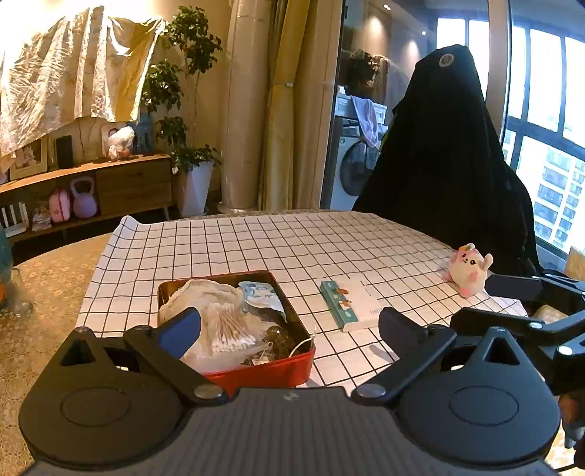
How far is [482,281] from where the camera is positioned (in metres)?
0.484

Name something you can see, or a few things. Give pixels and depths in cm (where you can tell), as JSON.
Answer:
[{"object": "flat tissue pack", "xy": [348, 306], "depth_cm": 43.7}, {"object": "patterned round table", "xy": [44, 292]}, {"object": "checked cloth", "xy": [278, 241], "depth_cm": 67.9}, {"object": "blue-white pouch", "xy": [261, 294], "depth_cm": 37.8}, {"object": "glass", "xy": [14, 292]}, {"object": "red tin box", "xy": [270, 370], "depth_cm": 27.8}]

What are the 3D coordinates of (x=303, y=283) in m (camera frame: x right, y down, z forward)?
(0.021, 0.087, 0.527)

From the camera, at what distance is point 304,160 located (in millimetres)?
1851

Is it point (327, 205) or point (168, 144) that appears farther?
point (327, 205)

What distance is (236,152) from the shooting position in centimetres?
182.2

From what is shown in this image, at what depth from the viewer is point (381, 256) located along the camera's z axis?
649 millimetres

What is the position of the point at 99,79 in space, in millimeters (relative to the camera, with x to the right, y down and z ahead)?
(-1217, -1014, 1225)

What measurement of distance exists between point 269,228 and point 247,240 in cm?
9.2

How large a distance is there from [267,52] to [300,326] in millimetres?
1839

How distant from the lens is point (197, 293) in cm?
33.8

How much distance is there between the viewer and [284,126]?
1.716m

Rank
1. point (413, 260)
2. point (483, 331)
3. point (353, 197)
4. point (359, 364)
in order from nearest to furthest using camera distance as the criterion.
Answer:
point (483, 331) < point (359, 364) < point (413, 260) < point (353, 197)

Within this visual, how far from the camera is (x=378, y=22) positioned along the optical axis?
225.6 centimetres

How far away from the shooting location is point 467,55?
70.8 centimetres

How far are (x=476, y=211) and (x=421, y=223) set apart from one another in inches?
8.29

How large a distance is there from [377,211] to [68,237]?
1837 mm
